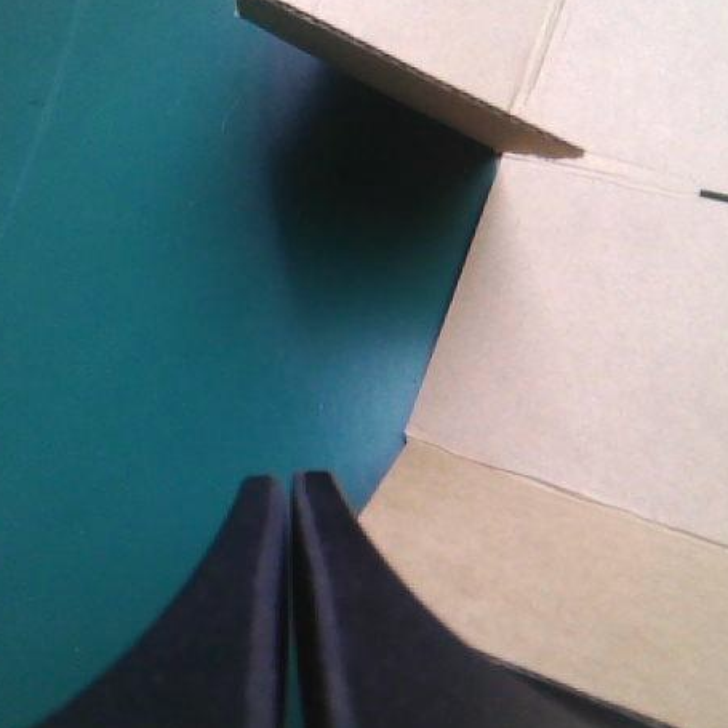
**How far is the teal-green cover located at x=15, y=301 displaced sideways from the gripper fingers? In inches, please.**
My estimate is 3.4 inches left.

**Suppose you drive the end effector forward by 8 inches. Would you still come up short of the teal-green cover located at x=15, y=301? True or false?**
False.

